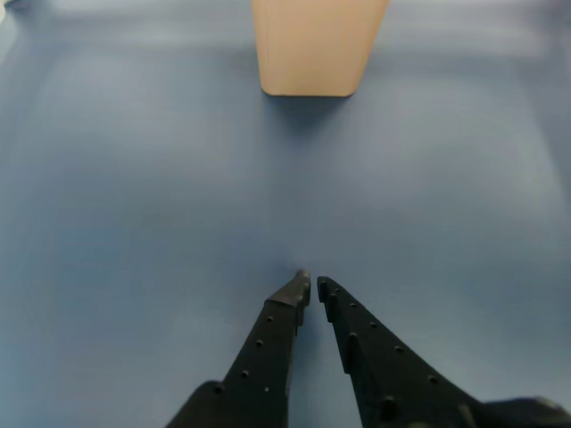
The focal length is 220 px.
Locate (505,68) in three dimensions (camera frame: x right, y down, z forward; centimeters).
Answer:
(19.7, -12.7, 18.6)

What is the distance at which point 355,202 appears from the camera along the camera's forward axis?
0.526 feet

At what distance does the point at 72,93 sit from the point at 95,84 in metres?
0.022

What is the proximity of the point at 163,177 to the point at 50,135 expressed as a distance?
11.0cm

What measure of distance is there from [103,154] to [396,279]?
0.239 meters

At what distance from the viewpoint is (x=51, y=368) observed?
0.452 ft

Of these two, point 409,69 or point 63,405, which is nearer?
point 63,405

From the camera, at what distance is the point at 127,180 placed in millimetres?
169

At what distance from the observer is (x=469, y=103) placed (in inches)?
7.02

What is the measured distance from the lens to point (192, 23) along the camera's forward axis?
8.16 inches

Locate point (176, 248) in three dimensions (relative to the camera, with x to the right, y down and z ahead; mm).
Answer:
(-72, 24, 155)

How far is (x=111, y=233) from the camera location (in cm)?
15.9

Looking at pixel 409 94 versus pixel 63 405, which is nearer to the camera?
pixel 63 405

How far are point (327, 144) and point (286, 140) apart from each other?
0.107 feet

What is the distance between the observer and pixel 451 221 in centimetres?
15.5

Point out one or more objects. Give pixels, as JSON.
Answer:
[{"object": "box", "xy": [319, 44]}]

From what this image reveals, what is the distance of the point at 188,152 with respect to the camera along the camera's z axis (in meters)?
0.174
